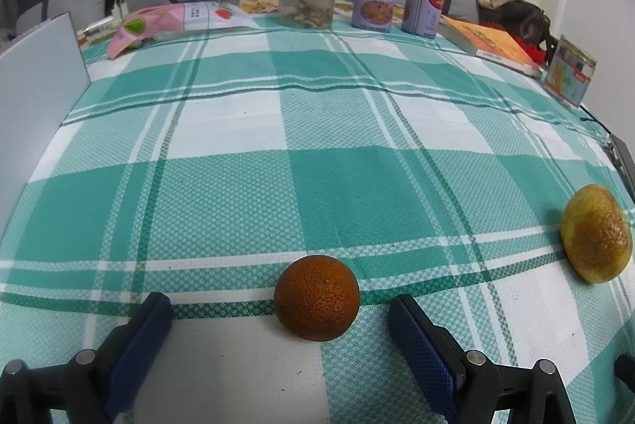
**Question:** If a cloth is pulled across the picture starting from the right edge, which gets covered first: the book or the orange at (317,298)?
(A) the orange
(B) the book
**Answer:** B

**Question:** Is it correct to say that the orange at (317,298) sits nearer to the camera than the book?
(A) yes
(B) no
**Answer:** A

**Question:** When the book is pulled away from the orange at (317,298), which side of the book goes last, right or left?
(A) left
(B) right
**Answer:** A

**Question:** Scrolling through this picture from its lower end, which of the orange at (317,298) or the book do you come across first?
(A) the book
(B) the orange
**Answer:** B

